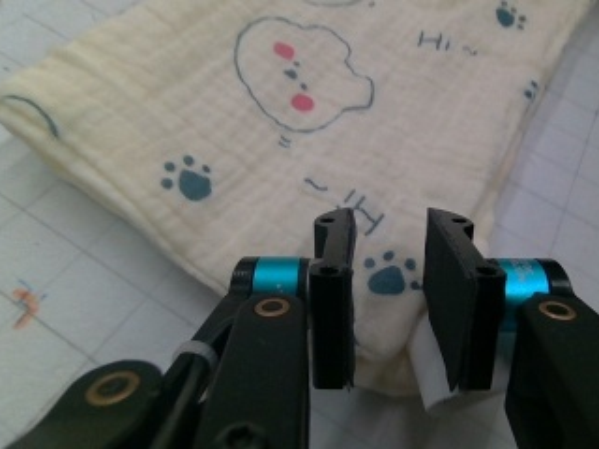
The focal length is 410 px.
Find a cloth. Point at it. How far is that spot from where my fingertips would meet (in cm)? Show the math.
Where the fingertips would meet: at (384, 251), depth ≈ 11.4 cm
Cloth: at (234, 116), depth ≈ 14.4 cm
Ahead = object depth − fingertip depth = 14.4 − 11.4 = 3.0 cm
Right of the fingertips ≈ -5.0 cm
Down from the fingertips ≈ -4.6 cm
Total distance = √(ahead² + right² + down²) = √(3.0² + (-5.0)² + (-4.6)²) = 7.4 cm
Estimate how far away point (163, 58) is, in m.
0.14
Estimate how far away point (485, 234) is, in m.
0.14
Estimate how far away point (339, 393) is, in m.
0.11
